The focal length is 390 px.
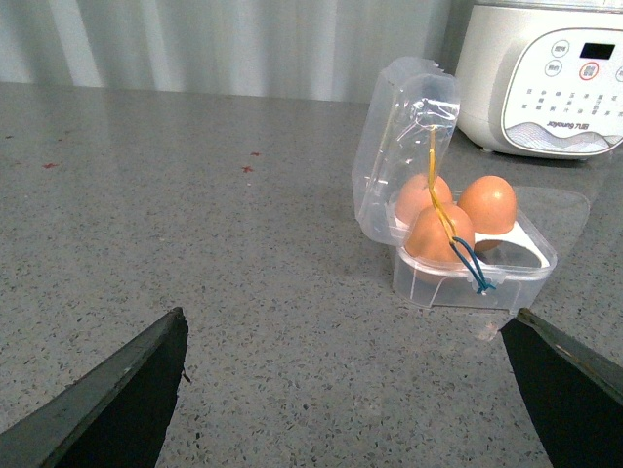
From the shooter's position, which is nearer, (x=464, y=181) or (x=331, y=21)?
(x=464, y=181)

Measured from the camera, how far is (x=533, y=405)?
0.090 metres

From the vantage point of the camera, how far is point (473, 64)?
0.491 metres

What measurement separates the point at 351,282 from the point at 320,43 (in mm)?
548

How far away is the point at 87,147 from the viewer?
0.459 meters

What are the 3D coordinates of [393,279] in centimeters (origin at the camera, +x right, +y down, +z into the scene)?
(5.7, 3.2, 27.1)

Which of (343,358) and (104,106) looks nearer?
(343,358)

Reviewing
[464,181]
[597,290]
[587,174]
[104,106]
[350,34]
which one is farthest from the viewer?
[350,34]

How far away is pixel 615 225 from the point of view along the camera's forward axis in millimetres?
364

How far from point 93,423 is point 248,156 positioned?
41.6cm

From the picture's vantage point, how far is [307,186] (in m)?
0.397

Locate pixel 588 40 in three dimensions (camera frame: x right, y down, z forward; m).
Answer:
(0.285, -0.199, 0.402)

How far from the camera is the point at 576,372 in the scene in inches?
3.02

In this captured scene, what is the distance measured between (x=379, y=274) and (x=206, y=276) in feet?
0.393

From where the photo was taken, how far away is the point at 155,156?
0.443m

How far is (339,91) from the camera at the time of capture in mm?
715

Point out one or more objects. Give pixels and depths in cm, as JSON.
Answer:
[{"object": "box", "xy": [458, 283], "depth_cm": 23.7}]

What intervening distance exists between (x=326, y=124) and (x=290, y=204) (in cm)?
27.6
